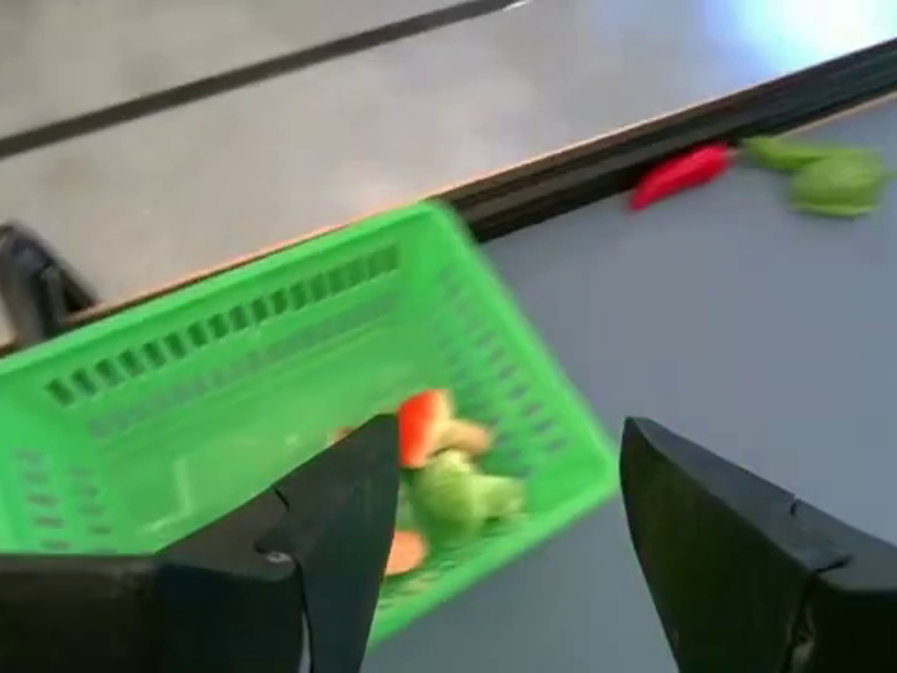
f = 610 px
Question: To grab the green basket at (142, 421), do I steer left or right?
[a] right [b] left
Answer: [b]

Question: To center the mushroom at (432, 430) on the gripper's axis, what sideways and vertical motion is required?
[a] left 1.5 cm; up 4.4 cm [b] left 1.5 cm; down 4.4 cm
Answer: [b]

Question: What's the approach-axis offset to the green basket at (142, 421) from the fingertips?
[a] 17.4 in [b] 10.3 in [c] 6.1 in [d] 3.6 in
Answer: [d]

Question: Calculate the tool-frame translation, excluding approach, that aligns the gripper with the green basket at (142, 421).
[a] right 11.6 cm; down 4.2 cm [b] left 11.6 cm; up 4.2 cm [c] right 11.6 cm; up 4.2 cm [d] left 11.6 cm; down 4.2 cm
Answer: [d]

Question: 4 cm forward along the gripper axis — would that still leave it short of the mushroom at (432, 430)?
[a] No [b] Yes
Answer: [b]

